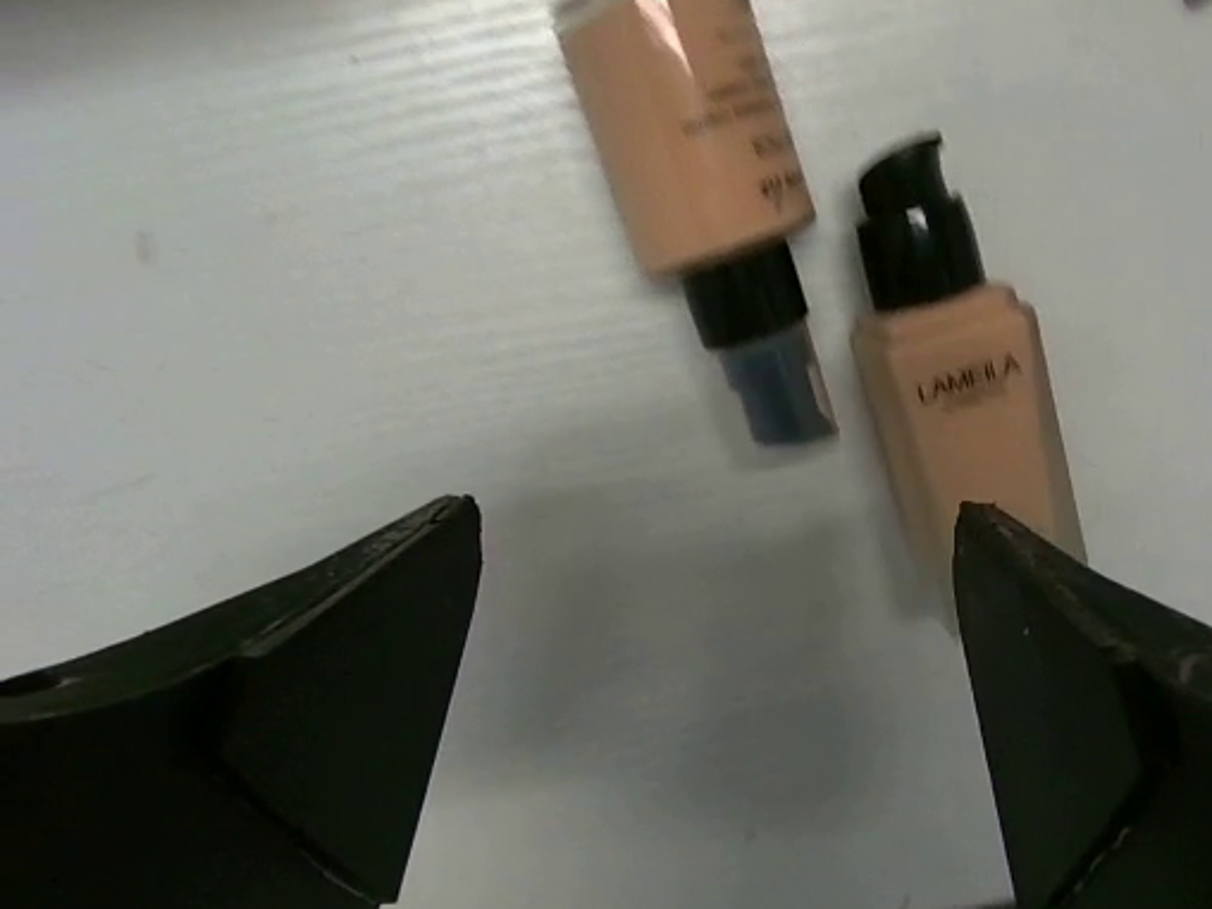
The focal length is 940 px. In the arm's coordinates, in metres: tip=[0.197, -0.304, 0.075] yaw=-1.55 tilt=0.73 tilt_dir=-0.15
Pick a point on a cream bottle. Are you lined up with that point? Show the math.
Cream bottle: pixel (945, 349)
Going straight down, the gripper lands at: (681, 446)
Offset right in the picture ≈ 0.049 m
Offset up in the picture ≈ 0.024 m
Picture right, in the arm's axes = (cos(yaw), sin(yaw)) = (cos(-1.55), sin(-1.55)) = (0.021, -1.000)
Picture up, in the arm's axes = (-sin(yaw), cos(yaw)) = (1.000, 0.021)
Move = offset right × picture right + offset up × picture up = 0.049 × (0.021, -1.000) + 0.024 × (1.000, 0.021) = (0.025, -0.048) m
Target = tip + move = (0.197, -0.304) + (0.025, -0.048) = (0.222, -0.352) m
Length of the move = √(0.025² + (-0.048)²) = 0.054 m
Lined up (within 0.02 m)? 0.054 ≥ 0.02, so no
